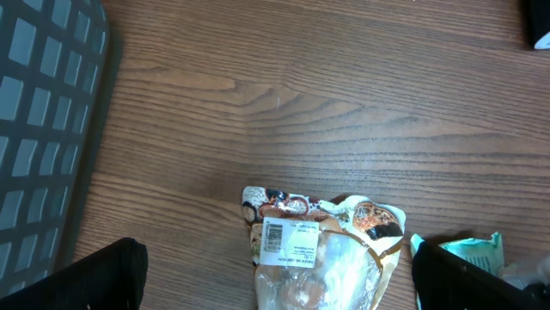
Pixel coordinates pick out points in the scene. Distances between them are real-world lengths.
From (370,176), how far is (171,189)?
19.9 centimetres

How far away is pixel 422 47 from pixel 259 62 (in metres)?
0.164

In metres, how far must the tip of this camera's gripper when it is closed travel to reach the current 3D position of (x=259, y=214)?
0.158

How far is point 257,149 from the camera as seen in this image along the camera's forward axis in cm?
27.9

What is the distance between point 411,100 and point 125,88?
29.2 centimetres

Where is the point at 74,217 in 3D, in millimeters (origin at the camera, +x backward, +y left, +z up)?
(-280, 205, -63)

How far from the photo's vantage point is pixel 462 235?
0.866ft

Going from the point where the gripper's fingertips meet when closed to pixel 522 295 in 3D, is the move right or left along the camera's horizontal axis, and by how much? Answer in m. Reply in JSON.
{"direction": "right", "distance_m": 0.055}

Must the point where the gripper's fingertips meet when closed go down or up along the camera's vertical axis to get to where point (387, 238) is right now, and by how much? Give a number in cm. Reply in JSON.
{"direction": "down", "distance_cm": 4.1}

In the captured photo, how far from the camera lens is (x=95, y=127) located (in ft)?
0.931

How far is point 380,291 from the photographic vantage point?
25.2 centimetres

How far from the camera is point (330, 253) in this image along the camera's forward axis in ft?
0.838

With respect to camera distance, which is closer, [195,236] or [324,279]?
[324,279]

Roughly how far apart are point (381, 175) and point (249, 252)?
0.491 feet

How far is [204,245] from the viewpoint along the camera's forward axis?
0.905 ft

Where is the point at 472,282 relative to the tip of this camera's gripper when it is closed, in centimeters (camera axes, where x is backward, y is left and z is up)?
(2.7, -4.9, 0.2)

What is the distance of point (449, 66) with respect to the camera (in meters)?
0.275

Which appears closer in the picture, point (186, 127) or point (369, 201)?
point (369, 201)

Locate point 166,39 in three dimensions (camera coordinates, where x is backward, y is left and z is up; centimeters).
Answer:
(-29.1, 11.6, 12.2)

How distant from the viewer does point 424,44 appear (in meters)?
0.278

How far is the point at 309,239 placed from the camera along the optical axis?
23.9cm

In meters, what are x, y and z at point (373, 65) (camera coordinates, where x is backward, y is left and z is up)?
(-0.279, -0.097, 0.091)

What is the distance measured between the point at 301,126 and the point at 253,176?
68 mm

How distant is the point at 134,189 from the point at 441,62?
1.097ft
